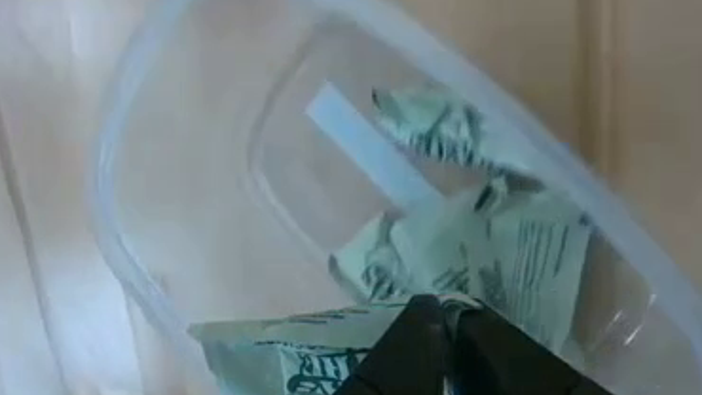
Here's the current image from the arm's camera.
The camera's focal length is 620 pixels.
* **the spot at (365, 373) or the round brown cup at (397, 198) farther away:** not in frame
* **the spot at (450, 27) z-depth (cm):** 15.2
